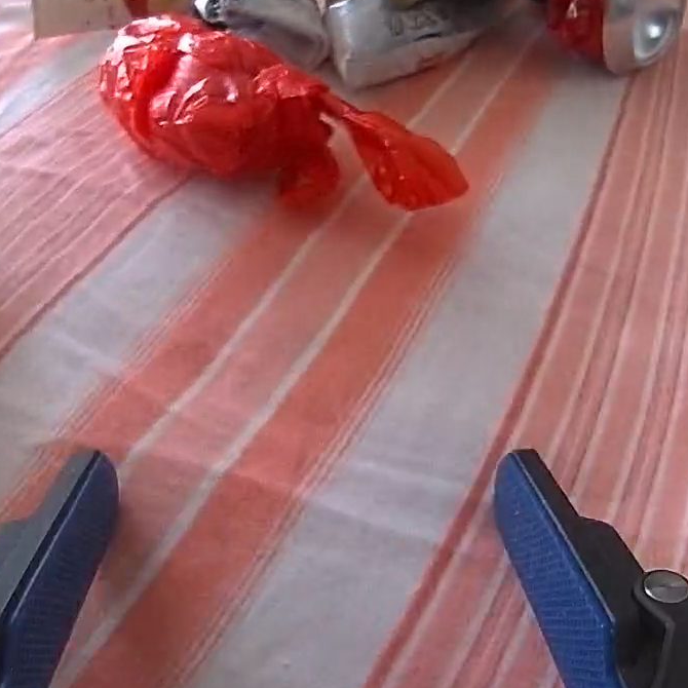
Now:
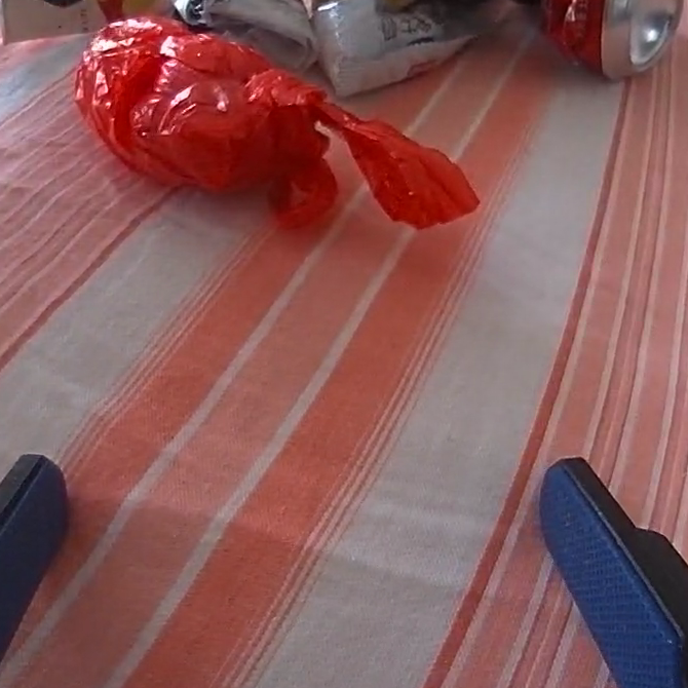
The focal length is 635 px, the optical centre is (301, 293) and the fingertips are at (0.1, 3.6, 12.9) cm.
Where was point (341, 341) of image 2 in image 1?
[336, 314]
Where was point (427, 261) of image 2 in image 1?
[422, 242]
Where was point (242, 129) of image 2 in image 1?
[250, 120]
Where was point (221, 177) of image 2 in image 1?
[230, 163]
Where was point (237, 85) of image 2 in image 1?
[247, 79]
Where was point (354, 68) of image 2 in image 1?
[362, 62]
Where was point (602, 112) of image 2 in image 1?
[603, 104]
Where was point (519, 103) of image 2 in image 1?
[521, 95]
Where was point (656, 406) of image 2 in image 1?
[635, 383]
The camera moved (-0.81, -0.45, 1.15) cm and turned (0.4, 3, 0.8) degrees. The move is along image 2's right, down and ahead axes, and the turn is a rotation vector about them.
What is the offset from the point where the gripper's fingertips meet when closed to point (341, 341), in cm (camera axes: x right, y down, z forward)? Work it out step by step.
Match in image 1: (336, 314)
Lens distortion: small
Without the rotation = (336, 314) rotated by (-0.4, -3, -0.8) degrees = (303, 318)
Shift in x = 303 - 341 = -38 px
Pixels from centre = 303 - 301 = 2 px
Depth = (focal length * move right - pixels from centre * move ahead) / shift = (635 * (-0.81) - 2 * 1.15) / (-38) = (-514.35 - 2.3) / (-38) = -516.65 / (-38) = 13.6 cm
Right of the camera = (x - centre x) * depth / focal length = (341 - 301) * 13.6 / 635 = 0.9 cm
Down from the camera = (y - centre y) * depth / focal length = (341 - 293) * 13.6 / 635 = 1.0 cm
From the fingertips = (right, down, depth) - fingertips = (0.9, 1.0, 13.6) - (0.1, 3.6, 12.9) = (0.8, -2.6, 0.7) cm
Between the fingers? no
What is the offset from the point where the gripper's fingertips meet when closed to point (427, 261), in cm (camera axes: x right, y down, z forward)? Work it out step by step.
Match in image 1: (422, 242)
Lens distortion: small
Without the rotation = (422, 242) rotated by (-0.4, -3, -0.8) degrees = (387, 245)
Shift in x = 387 - 427 = -40 px
Pixels from centre = 387 - 301 = 86 px
Depth = (focal length * move right - pixels from centre * move ahead) / shift = (635 * (-0.81) - 86 * 1.15) / (-40) = (-514.35 - 98.9) / (-40) = -613.25 / (-40) = 15.3 cm
Right of the camera = (x - centre x) * depth / focal length = (427 - 301) * 15.3 / 635 = 3.0 cm
Down from the camera = (y - centre y) * depth / focal length = (261 - 293) * 15.3 / 635 = -0.8 cm
From the fingertips = (right, down, depth) - fingertips = (3.0, -0.8, 15.3) - (0.1, 3.6, 12.9) = (2.9, -4.4, 2.4) cm
Between the fingers? no
